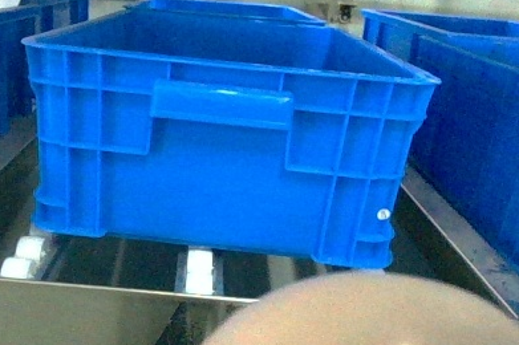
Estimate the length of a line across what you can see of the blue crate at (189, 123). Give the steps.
Actual size ≈ 28.8 cm
Endpoints: (38, 106), (407, 148)
Size in the image = sqrt((407 - 38)^2 + (148 - 106)^2) = 371 px
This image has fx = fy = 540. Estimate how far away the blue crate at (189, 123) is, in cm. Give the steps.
Depth = focal length * actual size / size in the image = 540 * 28.8 / 371 = 41.9 cm
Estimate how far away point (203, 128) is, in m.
0.401
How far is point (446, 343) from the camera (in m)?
0.075
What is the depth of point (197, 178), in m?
0.422
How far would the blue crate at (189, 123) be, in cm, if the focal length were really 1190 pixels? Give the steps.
Depth = focal length * actual size / size in the image = 1190 * 28.8 / 371 = 92.4 cm
